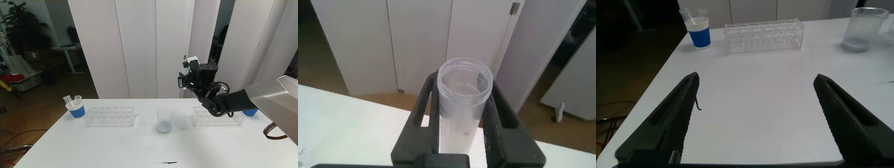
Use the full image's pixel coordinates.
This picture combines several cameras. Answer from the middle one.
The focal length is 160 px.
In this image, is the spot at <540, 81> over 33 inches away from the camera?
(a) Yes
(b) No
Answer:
(a)
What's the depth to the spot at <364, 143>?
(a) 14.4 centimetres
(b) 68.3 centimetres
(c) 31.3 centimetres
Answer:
(c)
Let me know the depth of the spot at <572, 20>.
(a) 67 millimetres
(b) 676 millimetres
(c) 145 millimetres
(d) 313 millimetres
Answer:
(b)
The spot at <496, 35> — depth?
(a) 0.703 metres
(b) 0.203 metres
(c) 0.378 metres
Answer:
(a)
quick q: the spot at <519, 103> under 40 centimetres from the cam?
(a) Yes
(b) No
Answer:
(b)
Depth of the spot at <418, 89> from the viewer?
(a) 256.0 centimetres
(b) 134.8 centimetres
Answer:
(b)
